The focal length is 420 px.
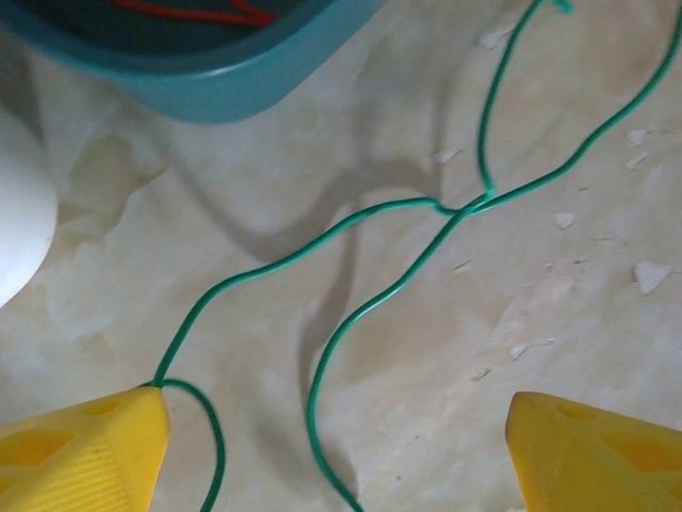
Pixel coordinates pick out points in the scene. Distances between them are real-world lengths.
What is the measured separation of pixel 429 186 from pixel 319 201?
43mm

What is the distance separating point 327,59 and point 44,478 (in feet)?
0.49

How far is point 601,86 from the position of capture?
169mm

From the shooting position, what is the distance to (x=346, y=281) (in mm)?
158

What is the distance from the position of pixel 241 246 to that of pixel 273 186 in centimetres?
2.5

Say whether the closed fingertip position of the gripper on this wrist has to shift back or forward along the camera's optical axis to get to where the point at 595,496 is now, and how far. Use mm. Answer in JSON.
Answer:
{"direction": "back", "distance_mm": 29}

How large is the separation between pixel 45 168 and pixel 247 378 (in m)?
0.10

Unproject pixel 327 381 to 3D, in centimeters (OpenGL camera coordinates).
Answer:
(-0.2, -4.5, -15.6)

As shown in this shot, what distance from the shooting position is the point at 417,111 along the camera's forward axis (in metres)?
0.16

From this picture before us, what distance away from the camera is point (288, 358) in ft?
0.51

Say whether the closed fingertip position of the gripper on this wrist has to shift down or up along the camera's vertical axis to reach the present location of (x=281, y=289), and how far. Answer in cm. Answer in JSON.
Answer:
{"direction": "up", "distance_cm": 2.3}

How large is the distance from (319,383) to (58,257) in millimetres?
104

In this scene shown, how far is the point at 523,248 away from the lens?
164mm

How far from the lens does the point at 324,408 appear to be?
15.5 centimetres

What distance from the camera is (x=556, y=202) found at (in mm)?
166

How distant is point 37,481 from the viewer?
0.06 m

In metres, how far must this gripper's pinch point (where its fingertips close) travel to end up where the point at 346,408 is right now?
0.07

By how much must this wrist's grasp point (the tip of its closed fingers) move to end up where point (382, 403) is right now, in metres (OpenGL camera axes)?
(0.017, -0.020, -0.063)

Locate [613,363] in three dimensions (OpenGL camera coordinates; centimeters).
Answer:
(11.1, -4.1, -16.5)

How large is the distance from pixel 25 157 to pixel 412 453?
6.45 inches

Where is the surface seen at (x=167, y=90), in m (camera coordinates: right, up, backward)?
(-0.041, 0.042, -0.102)

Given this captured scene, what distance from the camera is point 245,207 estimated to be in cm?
15.5
